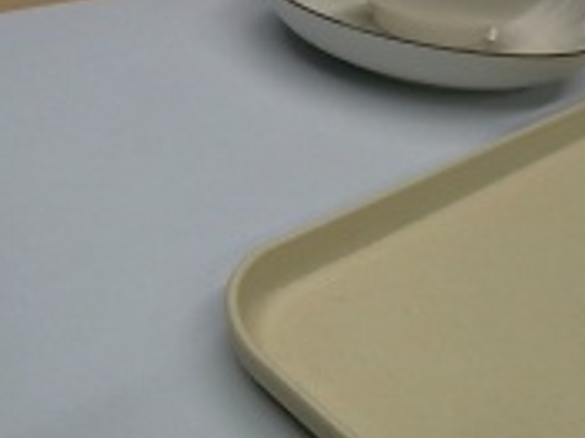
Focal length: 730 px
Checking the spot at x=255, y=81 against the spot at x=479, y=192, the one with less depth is the spot at x=479, y=192.
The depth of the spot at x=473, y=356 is 0.193 m.
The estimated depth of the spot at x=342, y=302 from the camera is 0.204 m.
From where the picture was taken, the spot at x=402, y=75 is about 0.321 m away.
